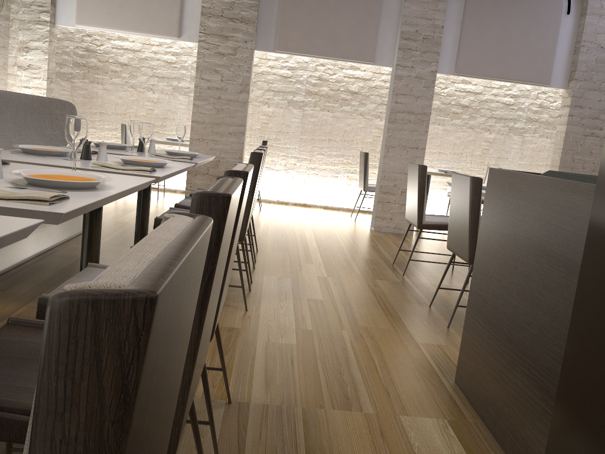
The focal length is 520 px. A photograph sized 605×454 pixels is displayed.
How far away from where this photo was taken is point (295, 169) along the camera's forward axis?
7.62m

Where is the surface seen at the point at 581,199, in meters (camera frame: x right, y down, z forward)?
(0.83, -0.02, 1.56)

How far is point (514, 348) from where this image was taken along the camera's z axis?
1861 millimetres

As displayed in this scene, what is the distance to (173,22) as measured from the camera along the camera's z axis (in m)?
5.92

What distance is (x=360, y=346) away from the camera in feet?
8.76

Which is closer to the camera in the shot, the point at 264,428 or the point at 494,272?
the point at 264,428

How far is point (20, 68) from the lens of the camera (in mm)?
5791

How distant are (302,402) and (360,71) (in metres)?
6.11

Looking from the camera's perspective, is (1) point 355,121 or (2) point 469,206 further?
(1) point 355,121

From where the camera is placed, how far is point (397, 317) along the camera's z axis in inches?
126

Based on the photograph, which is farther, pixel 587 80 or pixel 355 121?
pixel 355 121

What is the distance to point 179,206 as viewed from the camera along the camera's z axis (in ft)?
11.3

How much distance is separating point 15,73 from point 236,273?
3.82 m

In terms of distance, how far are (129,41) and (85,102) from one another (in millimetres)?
1058

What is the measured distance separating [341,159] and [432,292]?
402 centimetres

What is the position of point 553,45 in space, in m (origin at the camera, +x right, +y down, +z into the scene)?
(2.95, -1.87, 6.15)

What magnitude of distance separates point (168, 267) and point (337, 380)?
6.49 feet

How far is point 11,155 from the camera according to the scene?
8.53 ft

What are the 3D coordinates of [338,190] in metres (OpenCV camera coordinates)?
(0.52, -0.21, 7.69)

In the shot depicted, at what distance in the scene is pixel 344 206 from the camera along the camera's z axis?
25.3 feet

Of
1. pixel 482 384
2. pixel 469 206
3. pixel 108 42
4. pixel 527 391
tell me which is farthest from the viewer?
pixel 108 42

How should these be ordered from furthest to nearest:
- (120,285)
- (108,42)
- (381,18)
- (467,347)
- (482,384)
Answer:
1. (108,42)
2. (381,18)
3. (467,347)
4. (482,384)
5. (120,285)

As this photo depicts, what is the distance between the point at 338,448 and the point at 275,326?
43.0 inches
